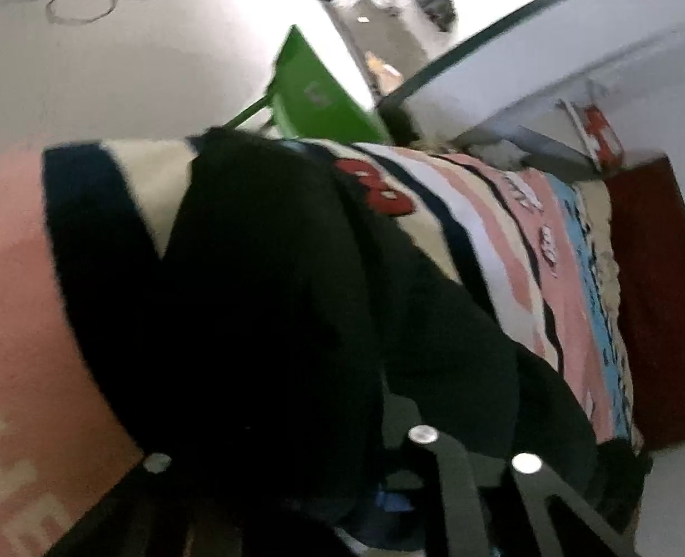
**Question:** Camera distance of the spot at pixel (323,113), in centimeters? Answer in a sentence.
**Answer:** Measured from the camera, the spot at pixel (323,113) is 47 centimeters away.

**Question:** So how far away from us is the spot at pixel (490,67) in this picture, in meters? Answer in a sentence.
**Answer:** The spot at pixel (490,67) has a depth from the camera of 0.91 meters.

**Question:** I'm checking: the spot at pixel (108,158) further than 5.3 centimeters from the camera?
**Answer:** yep

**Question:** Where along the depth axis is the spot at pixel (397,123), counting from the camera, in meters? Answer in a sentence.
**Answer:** The distance between the lens and the spot at pixel (397,123) is 1.23 meters.

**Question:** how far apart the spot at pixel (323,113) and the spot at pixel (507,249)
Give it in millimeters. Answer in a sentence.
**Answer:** As the crow flies, the spot at pixel (323,113) to the spot at pixel (507,249) is 324 millimeters.

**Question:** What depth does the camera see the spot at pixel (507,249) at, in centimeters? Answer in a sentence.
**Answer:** The camera sees the spot at pixel (507,249) at a depth of 37 centimeters.

